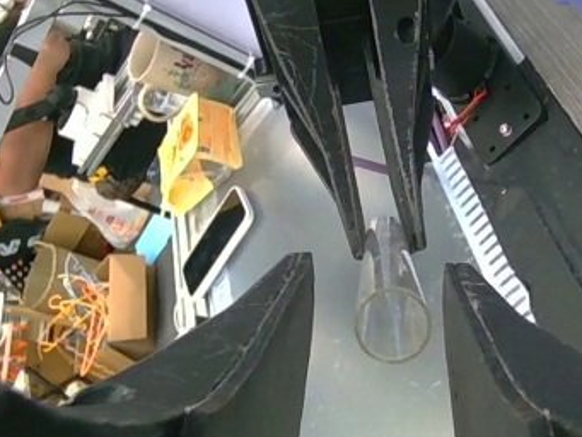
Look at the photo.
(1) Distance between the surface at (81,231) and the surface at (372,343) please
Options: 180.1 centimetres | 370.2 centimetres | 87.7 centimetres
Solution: 370.2 centimetres
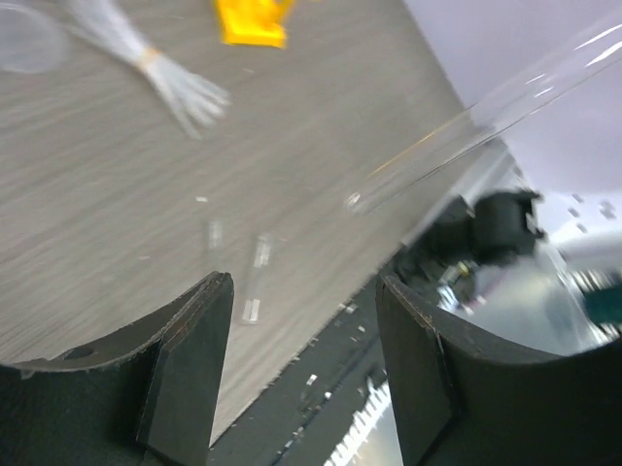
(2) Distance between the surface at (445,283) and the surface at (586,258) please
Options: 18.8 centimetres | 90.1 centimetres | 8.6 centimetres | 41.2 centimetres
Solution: 41.2 centimetres
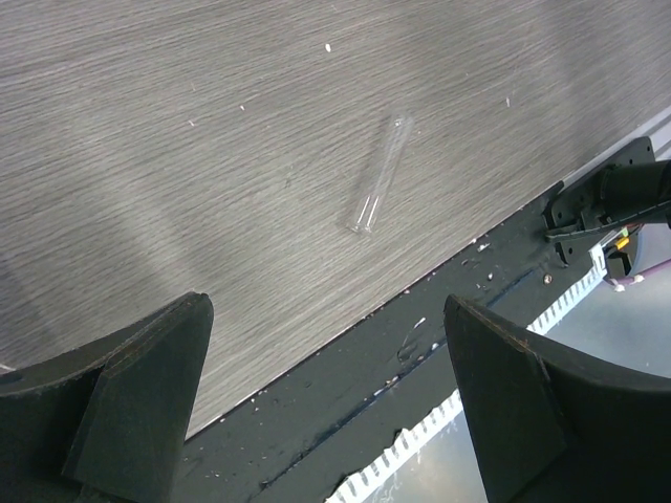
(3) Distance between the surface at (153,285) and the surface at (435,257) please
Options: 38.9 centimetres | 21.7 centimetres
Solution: 21.7 centimetres
